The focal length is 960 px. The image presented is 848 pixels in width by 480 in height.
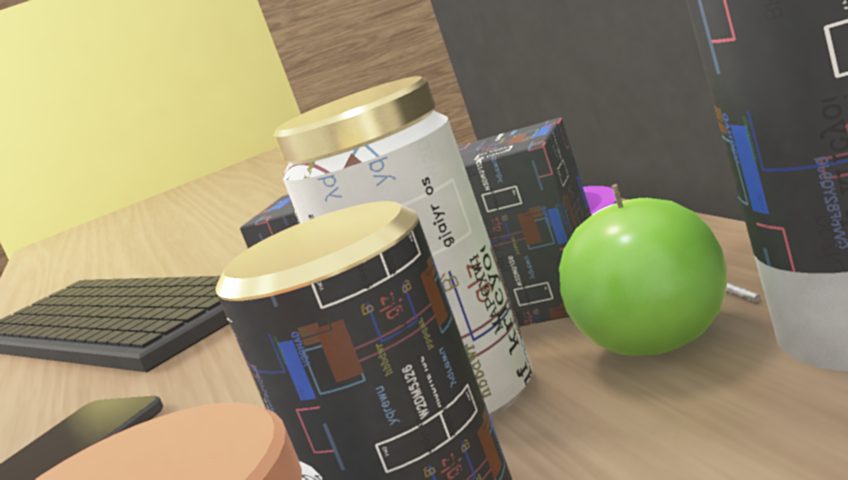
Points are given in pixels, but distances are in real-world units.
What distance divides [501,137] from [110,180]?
117.8cm

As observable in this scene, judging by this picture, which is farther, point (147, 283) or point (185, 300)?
point (147, 283)

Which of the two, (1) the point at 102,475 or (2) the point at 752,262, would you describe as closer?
(1) the point at 102,475

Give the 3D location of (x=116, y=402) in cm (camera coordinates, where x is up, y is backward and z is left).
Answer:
(-9.9, -59.0, 18.8)

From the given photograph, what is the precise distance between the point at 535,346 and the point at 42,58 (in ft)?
4.14

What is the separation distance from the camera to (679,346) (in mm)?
407

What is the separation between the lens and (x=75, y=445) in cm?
54.1

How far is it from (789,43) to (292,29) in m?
3.27

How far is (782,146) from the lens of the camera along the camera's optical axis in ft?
1.10

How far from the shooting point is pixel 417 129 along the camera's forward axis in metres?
0.39

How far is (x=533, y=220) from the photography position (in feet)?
1.58

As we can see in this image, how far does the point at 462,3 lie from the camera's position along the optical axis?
5.206 feet

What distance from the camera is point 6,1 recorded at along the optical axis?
350.8cm

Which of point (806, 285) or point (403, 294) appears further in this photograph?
point (806, 285)

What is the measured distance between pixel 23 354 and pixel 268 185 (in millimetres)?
502

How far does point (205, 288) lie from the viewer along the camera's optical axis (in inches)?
29.78

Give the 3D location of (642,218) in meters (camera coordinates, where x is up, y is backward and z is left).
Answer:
(0.009, -0.400, -0.091)
